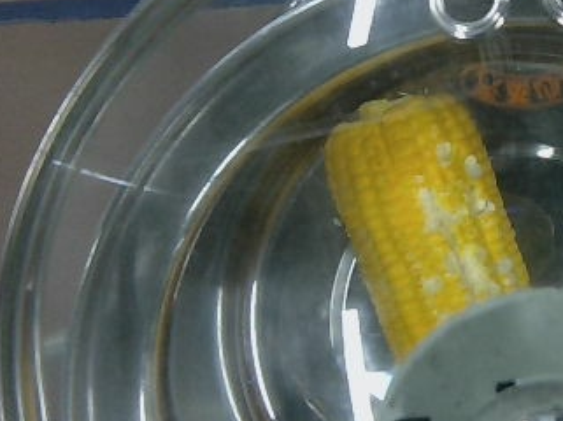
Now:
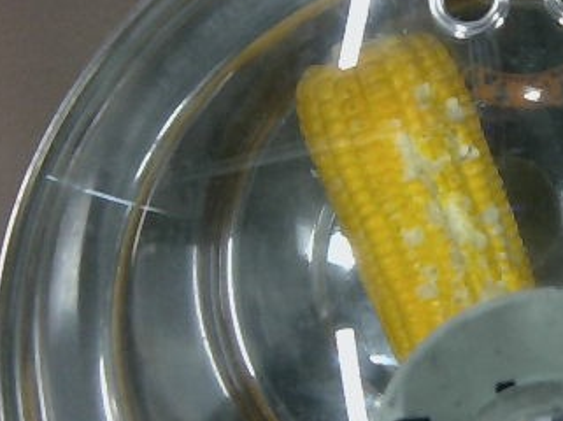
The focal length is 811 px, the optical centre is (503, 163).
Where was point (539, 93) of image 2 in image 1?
[549, 151]
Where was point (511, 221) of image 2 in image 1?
[523, 272]
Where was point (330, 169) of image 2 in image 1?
[356, 220]
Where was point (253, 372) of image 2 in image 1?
[272, 415]
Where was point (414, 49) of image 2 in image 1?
[437, 110]
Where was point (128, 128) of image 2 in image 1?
[175, 177]
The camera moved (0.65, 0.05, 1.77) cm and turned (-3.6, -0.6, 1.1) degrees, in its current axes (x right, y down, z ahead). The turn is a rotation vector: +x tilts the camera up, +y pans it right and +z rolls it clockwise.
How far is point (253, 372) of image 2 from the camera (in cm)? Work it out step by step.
Same point in image 1: (272, 415)
Lens distortion: small
Corrected for the turn = (272, 415) rotated by (3.6, 0.6, -1.1) degrees = (289, 364)
Disparity in x = 289 - 253 = 36 px
Pixels from centre = 289 - 503 = -214 px
Depth = (focal length * move right - pixels from centre * move ahead) / disparity = (811 * 0.65 - (-214) * 1.77) / 36 = (527.15 - (-378.78)) / 36 = 905.93 / 36 = 25.2 cm
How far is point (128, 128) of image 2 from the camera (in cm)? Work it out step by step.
Same point in image 1: (175, 177)
Lens distortion: small
Corrected for the turn = (175, 177) rotated by (3.6, 0.6, -1.1) degrees = (184, 132)
Disparity in x = 184 - 128 = 56 px
Pixels from centre = 184 - 503 = -319 px
Depth = (focal length * move right - pixels from centre * move ahead) / disparity = (811 * 0.65 - (-319) * 1.77) / 56 = (527.15 - (-564.63)) / 56 = 1091.78 / 56 = 19.5 cm
